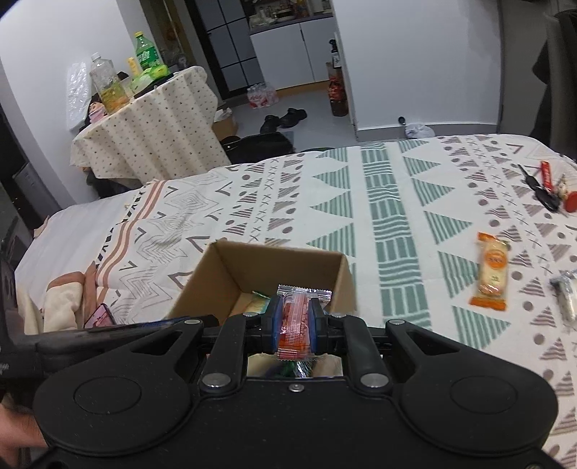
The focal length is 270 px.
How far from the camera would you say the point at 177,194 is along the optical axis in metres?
0.63

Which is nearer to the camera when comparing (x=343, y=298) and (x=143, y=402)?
(x=143, y=402)

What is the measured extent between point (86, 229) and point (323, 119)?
1.67m

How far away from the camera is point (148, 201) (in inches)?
26.18

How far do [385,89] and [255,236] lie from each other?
4.166ft

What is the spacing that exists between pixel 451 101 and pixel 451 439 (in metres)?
1.68

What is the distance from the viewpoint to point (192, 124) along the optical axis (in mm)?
821

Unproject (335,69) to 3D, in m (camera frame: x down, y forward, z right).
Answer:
(-1.224, 1.682, 0.293)

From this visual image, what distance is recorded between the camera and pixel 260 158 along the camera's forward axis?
1.17m

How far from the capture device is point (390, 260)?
13.72 inches

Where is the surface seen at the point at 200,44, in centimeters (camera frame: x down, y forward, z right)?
(-231.6, 248.6, -114.1)

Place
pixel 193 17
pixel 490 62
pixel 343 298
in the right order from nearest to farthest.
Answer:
pixel 343 298 < pixel 490 62 < pixel 193 17

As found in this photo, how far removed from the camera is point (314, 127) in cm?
177.3

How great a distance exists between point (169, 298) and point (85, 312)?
0.793 feet

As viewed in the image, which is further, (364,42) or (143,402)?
(364,42)

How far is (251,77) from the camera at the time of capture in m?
2.81

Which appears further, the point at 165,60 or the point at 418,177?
the point at 165,60

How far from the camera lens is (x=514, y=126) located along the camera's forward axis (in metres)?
1.04

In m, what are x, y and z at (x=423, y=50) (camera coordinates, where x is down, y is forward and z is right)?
(-0.980, 1.044, 0.671)

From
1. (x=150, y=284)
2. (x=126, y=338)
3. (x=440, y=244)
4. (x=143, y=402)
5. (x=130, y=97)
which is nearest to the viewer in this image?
(x=143, y=402)

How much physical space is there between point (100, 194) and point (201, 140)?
0.87m

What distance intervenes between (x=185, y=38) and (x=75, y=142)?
8.849 ft

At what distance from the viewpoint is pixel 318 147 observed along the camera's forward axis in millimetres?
1569
